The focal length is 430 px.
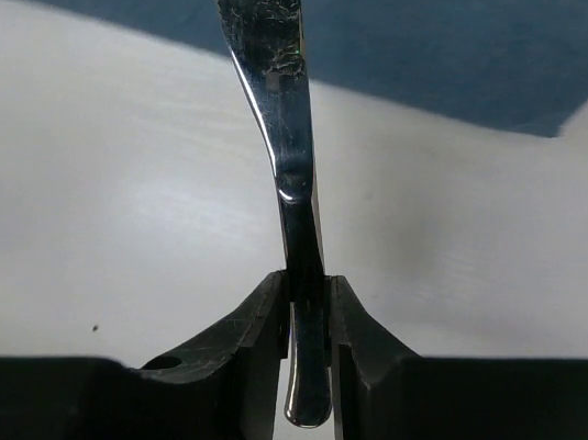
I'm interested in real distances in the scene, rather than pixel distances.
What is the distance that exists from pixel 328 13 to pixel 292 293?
129mm

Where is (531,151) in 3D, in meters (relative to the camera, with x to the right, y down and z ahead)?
(0.119, -0.034, 0.208)

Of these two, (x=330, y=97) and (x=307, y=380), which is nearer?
(x=307, y=380)

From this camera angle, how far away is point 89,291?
0.27 meters

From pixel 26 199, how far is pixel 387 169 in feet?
0.67

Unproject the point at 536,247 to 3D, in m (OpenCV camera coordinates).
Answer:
(0.132, 0.015, 0.225)

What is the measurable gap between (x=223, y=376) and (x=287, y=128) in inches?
2.96

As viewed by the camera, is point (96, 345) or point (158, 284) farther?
point (96, 345)

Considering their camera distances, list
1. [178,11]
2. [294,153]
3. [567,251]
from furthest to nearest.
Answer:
[567,251] > [178,11] > [294,153]

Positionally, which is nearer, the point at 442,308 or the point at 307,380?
the point at 307,380

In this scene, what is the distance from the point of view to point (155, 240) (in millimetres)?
253

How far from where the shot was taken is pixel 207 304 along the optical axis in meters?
0.27

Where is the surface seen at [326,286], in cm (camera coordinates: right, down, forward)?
(1.0, 2.0, 12.9)

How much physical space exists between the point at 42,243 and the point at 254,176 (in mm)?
137

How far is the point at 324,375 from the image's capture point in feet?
0.46

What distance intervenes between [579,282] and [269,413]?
0.692ft

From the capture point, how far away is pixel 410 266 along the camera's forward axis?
0.783 feet

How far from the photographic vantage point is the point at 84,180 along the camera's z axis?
24.6cm

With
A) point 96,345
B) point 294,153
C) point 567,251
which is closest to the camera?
point 294,153

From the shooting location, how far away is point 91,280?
270 mm

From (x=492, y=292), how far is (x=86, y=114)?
24.1 cm

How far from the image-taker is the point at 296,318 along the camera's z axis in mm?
139

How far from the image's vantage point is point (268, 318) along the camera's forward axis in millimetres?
102
